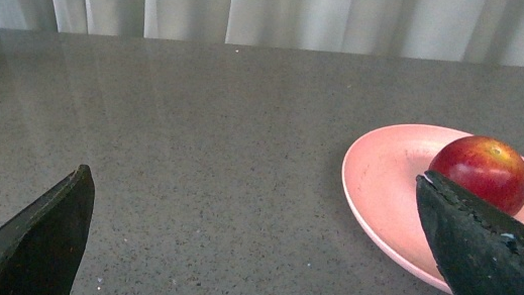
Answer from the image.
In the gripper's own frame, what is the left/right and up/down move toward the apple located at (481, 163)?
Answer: Right by 23.7 centimetres / down by 16.6 centimetres.
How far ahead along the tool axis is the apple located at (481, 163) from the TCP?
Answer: Approx. 21.1 centimetres.
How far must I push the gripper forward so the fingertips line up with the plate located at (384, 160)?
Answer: Approx. 28.6 centimetres.
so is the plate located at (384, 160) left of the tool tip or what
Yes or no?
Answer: No.
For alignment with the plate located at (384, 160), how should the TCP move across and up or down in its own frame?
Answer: Right by 18.6 centimetres / down by 22.3 centimetres.
